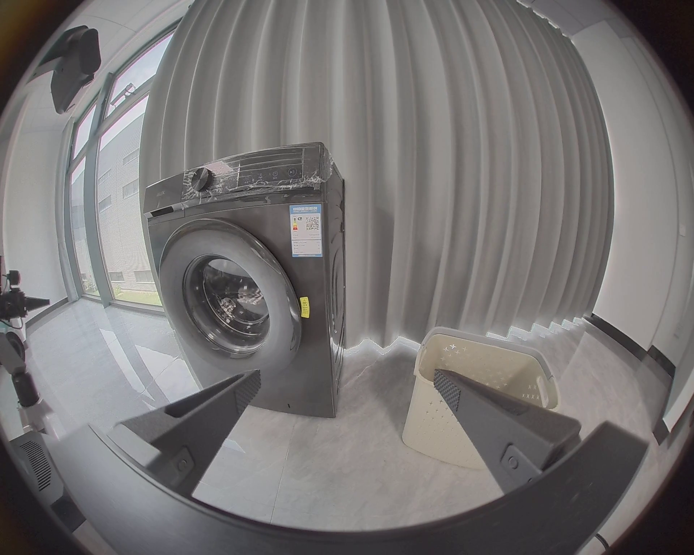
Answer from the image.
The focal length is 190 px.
Is the basket located at (477, 368) nearer to the camera than the surface at (290, 140), or the other way round? Tell me briefly.
=> The basket located at (477, 368) is the nearer one.
Is the surface at (244, 346) nearer to the camera than the surface at (252, 132), or the other way round? Tell me briefly.
=> The surface at (244, 346) is the nearer one.
Is the surface at (265, 137) nearer to the camera than the surface at (181, 286), or the other way round? Tell me briefly.
=> The surface at (181, 286) is the nearer one.
Is the surface at (371, 412) nearer to the camera than the surface at (187, 283), or the other way round? Tell me briefly.
=> The surface at (187, 283) is the nearer one.
Give me the direct distance from the basket located at (477, 368) to the surface at (244, 346). Report lengths in centimetres. Tell me briefly.
=> It comes to 75.8 cm.
What's the spatial distance between the surface at (252, 132) and the surface at (181, 286), in centimetres? Tell me briefly.
=> 73.1 cm
Measure the surface at (371, 412) to the surface at (265, 137), straight line. Report lengths in centimetres. Tell me briefly.
=> Approximately 124.5 cm.
